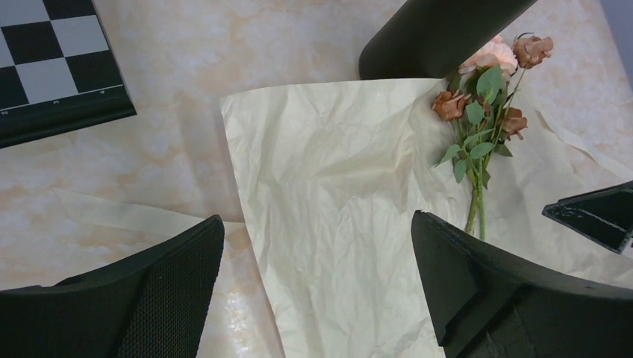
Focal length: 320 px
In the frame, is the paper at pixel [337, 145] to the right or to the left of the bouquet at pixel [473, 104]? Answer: Left.
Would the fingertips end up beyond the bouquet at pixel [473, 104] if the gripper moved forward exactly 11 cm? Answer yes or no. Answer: No.
